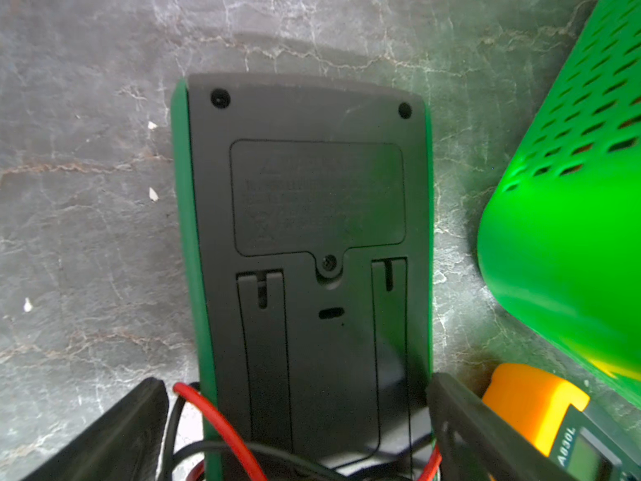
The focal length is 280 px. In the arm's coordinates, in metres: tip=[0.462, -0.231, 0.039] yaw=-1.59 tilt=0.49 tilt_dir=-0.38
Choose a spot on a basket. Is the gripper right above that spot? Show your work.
Basket: at (588, 226)
Where the gripper would land: (297, 394)
Gap right in the image ≈ 0.073 m
Gap up in the image ≈ 0.052 m
Image right, in the arm's axes = (cos(yaw), sin(yaw)) = (cos(-1.59), sin(-1.59)) = (-0.019, -1.000)
Image up, in the arm's axes = (-sin(yaw), cos(yaw)) = (1.000, -0.019)
Move = gap right × image right + gap up × image up = 0.073 × (-0.019, -1.000) + 0.052 × (1.000, -0.019) = (0.051, -0.074) m
Target = tip + move = (0.462, -0.231) + (0.051, -0.074) = (0.513, -0.305) m
Distance to move = √(0.051² + (-0.074)²) = 0.090 m
Lined up (within 0.02 m)? 0.090 ≥ 0.02, so no
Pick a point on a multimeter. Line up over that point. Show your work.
Multimeter: at (541, 404)
Where the gripper would land: (297, 394)
Gap right in the image ≈ 0.097 m
Gap up in the image ≈ -0.012 m
Image right, in the arm's axes = (cos(yaw), sin(yaw)) = (cos(-1.59), sin(-1.59)) = (-0.019, -1.000)
Image up, in the arm's axes = (-sin(yaw), cos(yaw)) = (1.000, -0.019)
Move = gap right × image right + gap up × image up = 0.097 × (-0.019, -1.000) + (-0.012) × (1.000, -0.019) = (-0.014, -0.097) m
Target = tip + move = (0.462, -0.231) + (-0.014, -0.097) = (0.448, -0.328) m
Distance to move = √((-0.014)² + (-0.097)²) = 0.098 m
Lined up to begin with (within 0.02 m)? 0.098 ≥ 0.02, so no
